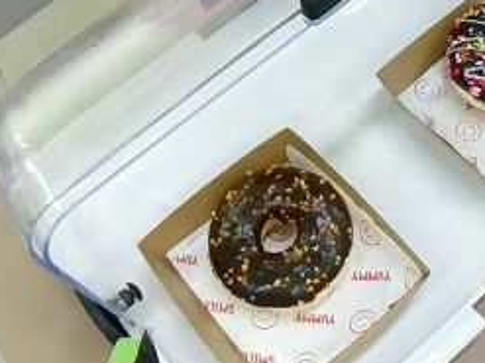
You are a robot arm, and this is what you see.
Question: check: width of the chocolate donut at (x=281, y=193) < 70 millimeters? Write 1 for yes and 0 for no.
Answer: 0

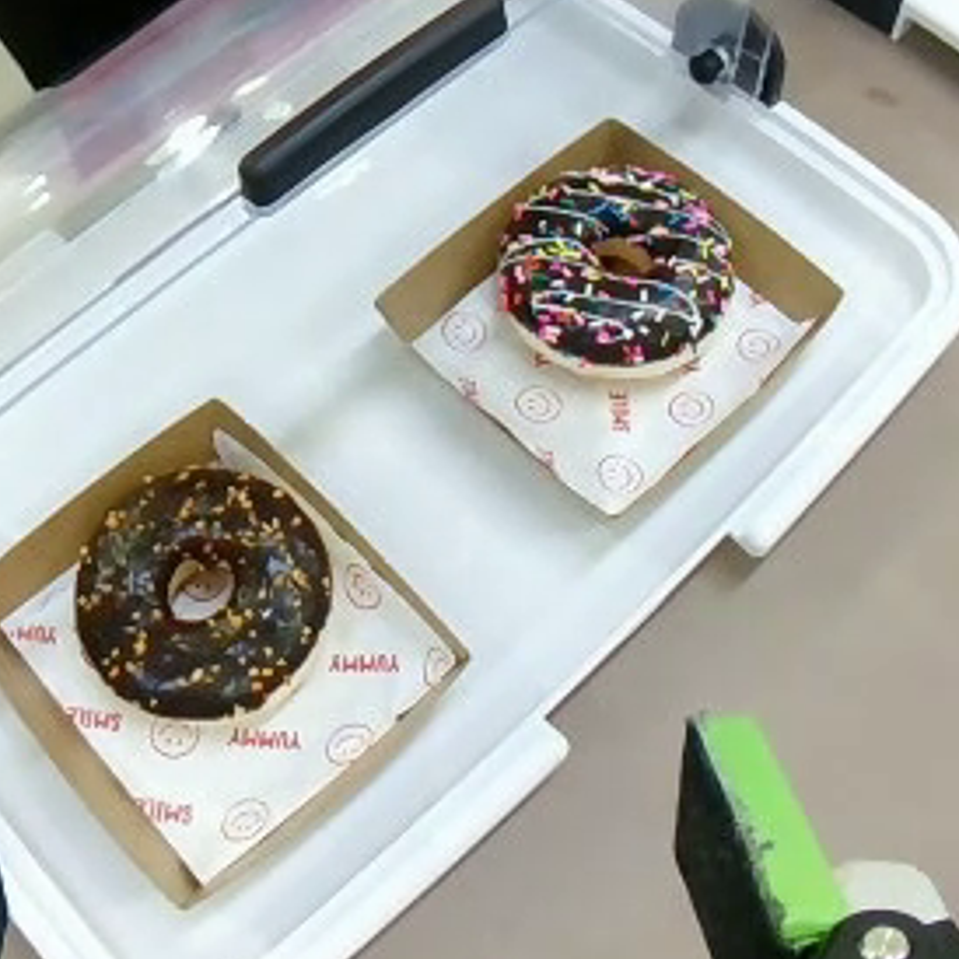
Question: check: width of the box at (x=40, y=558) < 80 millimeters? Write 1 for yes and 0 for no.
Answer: 0

